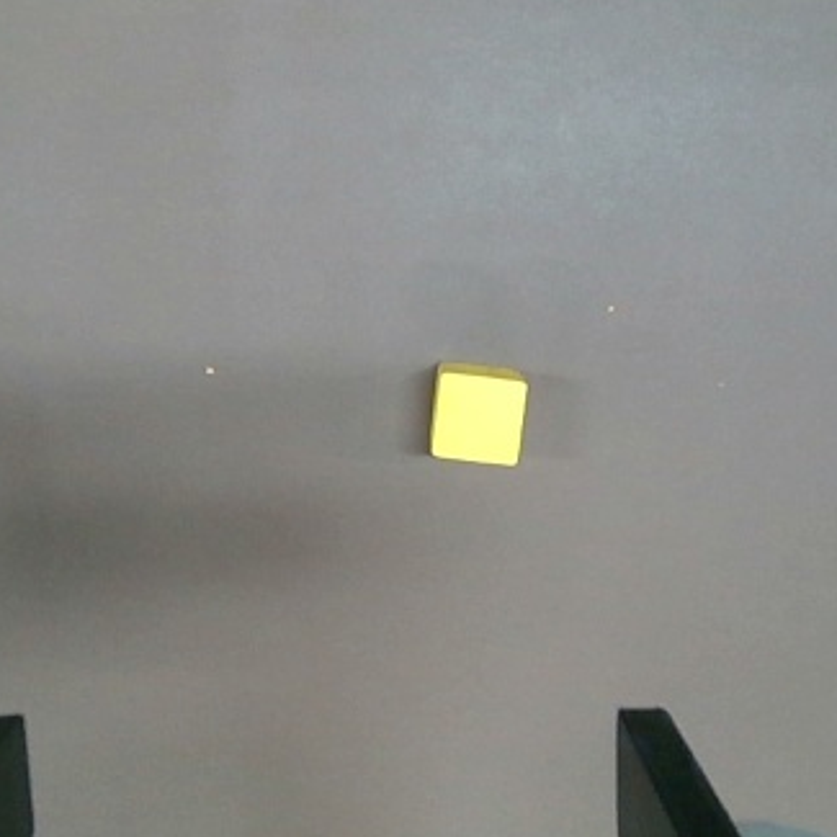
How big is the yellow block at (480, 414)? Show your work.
True size ~ 5.6 cm
Endpoints: (428, 410), (525, 418)
Size in the image = sqrt((525 - 428)**2 + (418 - 410)**2) = 97 px
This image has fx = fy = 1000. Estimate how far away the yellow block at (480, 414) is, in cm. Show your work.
Depth = focal length * true size / size in the image = 1000 * 5.6 / 97 = 57.7 cm
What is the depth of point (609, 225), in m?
0.596
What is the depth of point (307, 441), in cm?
62.2
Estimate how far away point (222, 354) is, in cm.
61.5
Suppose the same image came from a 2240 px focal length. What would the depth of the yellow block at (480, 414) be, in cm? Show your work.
Depth = focal length * true size / size in the image = 2240 * 5.6 / 97 = 129.3 cm
